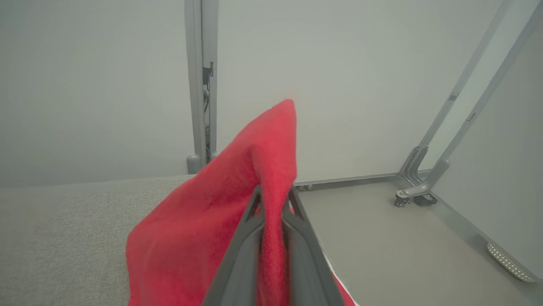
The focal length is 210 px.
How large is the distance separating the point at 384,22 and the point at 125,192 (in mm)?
746

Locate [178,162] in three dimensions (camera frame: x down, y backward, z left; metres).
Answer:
(-0.026, -0.646, 0.289)

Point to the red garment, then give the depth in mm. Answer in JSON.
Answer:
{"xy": [199, 242], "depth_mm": 123}

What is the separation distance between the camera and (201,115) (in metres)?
0.581

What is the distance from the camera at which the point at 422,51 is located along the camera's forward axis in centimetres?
65.8

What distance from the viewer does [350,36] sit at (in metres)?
0.567

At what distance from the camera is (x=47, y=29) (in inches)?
15.08

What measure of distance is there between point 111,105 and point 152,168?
0.204 metres

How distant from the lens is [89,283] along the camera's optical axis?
0.662ft

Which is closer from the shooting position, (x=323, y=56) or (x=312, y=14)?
(x=312, y=14)

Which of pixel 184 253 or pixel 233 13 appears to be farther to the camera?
pixel 233 13

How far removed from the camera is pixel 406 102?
76.5 cm

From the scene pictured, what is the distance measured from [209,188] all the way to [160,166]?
23.38 inches

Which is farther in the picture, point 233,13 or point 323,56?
point 323,56

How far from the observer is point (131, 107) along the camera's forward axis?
515mm

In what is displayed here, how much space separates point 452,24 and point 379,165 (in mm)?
550

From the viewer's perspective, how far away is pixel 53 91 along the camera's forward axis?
0.445 metres

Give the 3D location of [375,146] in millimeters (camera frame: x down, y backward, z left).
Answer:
(-100, -863, -429)
